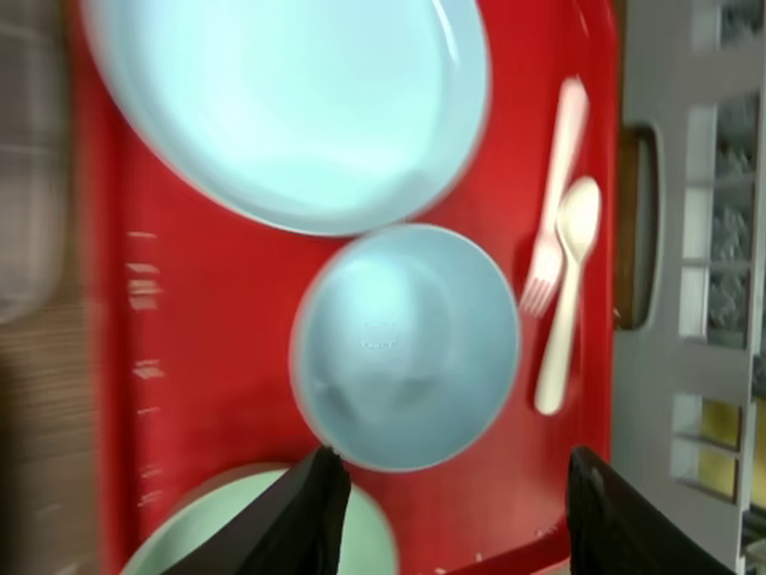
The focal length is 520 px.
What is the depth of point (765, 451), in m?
0.315
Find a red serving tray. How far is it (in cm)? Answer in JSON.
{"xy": [198, 273], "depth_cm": 24.2}
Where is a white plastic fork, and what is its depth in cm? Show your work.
Position in the image: (572, 111)
Opposite edges: (535, 315), (580, 80)
Size in the image = sqrt((580 - 535)^2 + (315 - 80)^2) = 239 px
Physical size: about 15.8 cm
Distance = focal length * physical size / size in the image = 520 * 15.8 / 239 = 34.4 cm
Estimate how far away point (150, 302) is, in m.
0.232
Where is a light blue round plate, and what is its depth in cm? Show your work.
Position in the image: (305, 103)
Opposite edges: (128, 117), (484, 117)
Size in the image = 484 - 128 = 356 px
Physical size: about 17.1 cm
Distance = focal length * physical size / size in the image = 520 * 17.1 / 356 = 25.0 cm
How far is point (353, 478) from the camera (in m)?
0.285
